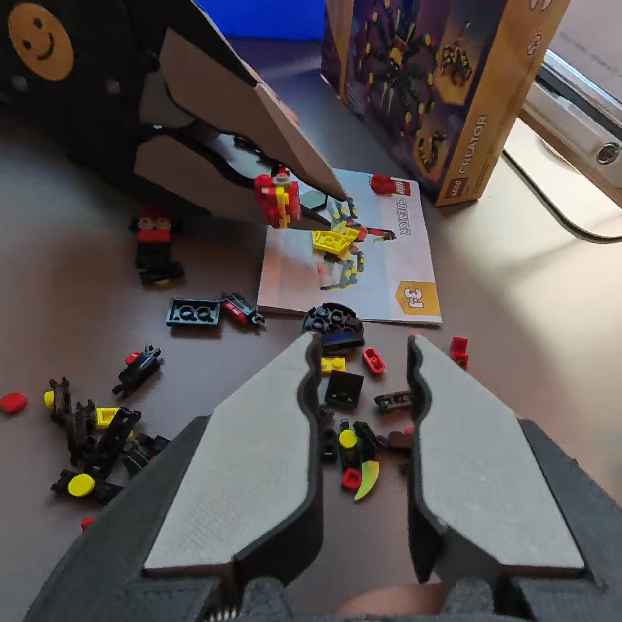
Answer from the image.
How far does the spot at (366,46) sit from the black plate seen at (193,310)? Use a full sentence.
A string stretched from the black plate seen at (193,310) to the spot at (366,46) would measure 244 millimetres.

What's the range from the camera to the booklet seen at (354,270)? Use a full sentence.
The distance between the lens and the booklet seen at (354,270) is 246 millimetres.

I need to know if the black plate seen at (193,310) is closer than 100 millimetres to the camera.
Nope.

